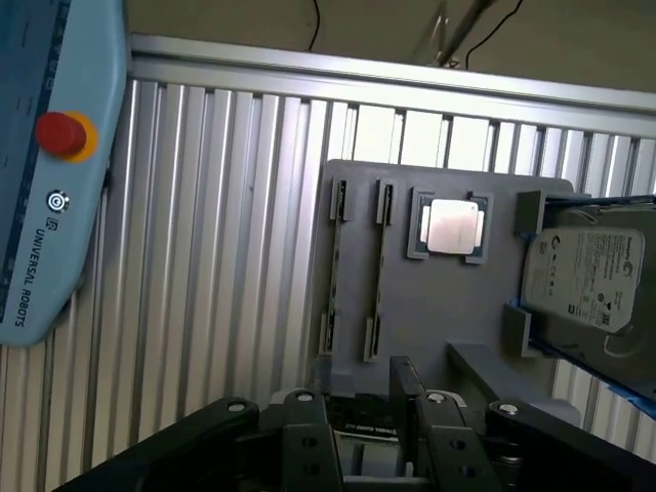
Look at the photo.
> How far does the camera sit from the gray holder at (429,319) in centimetres? Answer in a sentence.
Its depth is about 33.7 cm.
> Camera-to-pixel (596,289) range in centimetres? Tell me briefly.
24.3 cm, roughly.
> I want to know how far pixel (592,387) is from pixel (600,286). I need it in centimetres. Tell me briefly.
~16.5 cm
